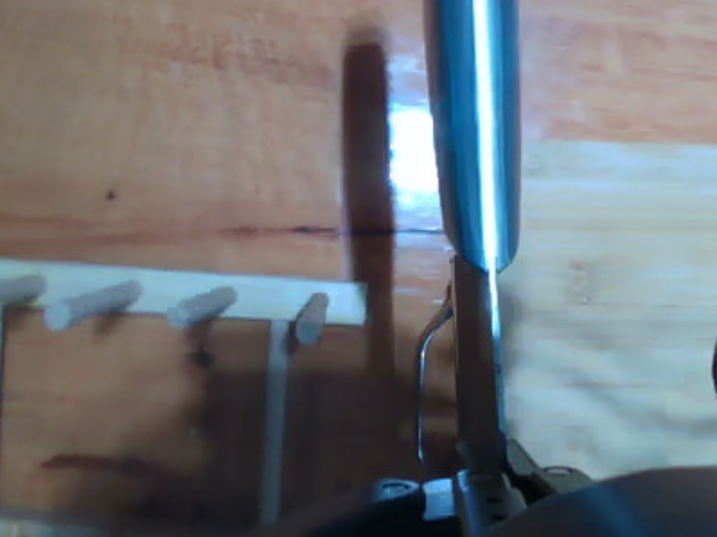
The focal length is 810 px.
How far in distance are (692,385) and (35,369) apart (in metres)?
0.317

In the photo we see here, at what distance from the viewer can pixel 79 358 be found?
1.282 ft

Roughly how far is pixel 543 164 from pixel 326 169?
0.342ft

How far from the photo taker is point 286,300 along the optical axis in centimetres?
39.6

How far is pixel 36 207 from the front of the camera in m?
0.388

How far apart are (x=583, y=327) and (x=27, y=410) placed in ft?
0.883

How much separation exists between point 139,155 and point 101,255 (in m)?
0.052

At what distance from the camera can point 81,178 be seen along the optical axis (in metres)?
0.389

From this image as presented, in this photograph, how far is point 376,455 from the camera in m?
0.400

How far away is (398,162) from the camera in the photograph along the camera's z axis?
1.310ft

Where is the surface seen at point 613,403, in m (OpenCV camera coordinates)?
(0.123, 0.065, 0.392)

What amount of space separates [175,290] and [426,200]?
13.0cm

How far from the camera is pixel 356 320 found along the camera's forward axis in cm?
39.9

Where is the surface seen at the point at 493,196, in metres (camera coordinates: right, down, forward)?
(0.029, -0.015, 0.175)

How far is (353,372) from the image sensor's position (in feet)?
1.310

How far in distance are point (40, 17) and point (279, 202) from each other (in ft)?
0.467

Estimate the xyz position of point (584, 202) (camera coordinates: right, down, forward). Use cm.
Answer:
(10.8, -3.2, 39.0)

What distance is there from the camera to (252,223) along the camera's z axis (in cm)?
39.5
